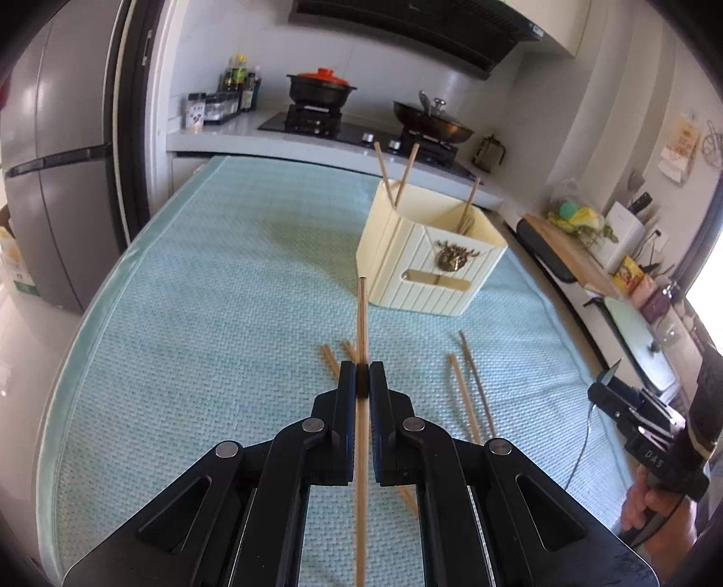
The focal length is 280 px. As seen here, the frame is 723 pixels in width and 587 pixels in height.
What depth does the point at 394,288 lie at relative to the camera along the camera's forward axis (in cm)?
32.8

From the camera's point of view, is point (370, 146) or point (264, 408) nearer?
point (264, 408)

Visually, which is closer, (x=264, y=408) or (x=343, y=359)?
(x=264, y=408)

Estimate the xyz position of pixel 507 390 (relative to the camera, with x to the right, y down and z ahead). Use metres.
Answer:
(0.188, 0.116, 0.304)

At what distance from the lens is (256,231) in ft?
1.30

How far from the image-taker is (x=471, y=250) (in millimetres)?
293

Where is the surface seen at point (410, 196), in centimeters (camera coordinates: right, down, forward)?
(7.0, -14.3, 36.5)

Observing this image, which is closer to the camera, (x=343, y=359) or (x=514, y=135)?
(x=343, y=359)

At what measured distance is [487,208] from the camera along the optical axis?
785 mm

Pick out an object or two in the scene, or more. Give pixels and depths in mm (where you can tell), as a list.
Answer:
- wooden chopstick [361, 316]
- wok [431, 123]: 755 mm
- fridge [54, 171]
- cream utensil holder [424, 267]: 307 mm
- pale green woven mat [217, 325]: 264 mm
- black pot [322, 88]: 684 mm

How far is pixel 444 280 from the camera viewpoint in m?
0.32

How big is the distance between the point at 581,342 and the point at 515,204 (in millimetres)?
539

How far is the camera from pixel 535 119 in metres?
0.81

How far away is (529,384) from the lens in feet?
1.05

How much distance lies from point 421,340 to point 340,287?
121 millimetres

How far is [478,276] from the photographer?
32.3 cm

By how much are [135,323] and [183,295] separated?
0.07 meters

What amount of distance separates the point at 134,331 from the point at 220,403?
13.0 centimetres
